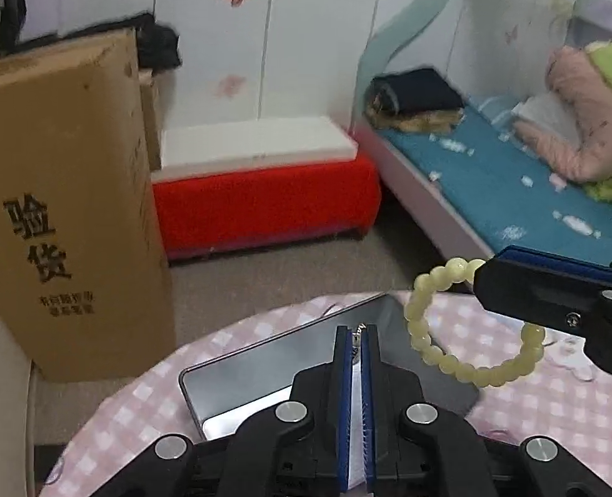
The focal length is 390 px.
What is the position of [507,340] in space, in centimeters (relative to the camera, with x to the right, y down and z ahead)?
(17.5, 8.3, 30.1)

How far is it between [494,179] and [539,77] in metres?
1.045

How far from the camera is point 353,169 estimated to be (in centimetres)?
127.3

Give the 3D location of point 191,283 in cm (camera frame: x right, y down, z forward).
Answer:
(-39.8, 12.1, 130.0)

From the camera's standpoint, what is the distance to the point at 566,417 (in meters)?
0.238

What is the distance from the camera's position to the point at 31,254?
27.21 inches

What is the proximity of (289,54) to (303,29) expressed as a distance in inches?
4.34

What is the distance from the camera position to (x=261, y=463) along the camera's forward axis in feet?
0.215

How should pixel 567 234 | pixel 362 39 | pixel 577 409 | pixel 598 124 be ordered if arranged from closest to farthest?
pixel 577 409, pixel 567 234, pixel 598 124, pixel 362 39

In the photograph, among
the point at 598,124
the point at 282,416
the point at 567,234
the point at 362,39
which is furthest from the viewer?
the point at 362,39

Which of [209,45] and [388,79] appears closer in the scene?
[209,45]

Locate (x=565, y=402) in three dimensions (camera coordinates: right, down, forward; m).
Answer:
(0.210, 0.132, 0.249)

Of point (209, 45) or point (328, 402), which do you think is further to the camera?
point (209, 45)

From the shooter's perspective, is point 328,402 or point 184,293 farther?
point 184,293

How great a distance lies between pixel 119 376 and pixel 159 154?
662mm

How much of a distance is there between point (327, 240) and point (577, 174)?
995mm

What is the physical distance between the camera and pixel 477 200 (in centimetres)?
101.8

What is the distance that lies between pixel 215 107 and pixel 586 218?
1.362 metres

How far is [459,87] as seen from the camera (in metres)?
1.566

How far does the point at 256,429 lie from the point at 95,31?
1.204 meters

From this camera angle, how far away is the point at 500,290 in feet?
0.376

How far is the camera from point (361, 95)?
57.29 inches

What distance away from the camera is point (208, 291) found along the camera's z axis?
4.213ft
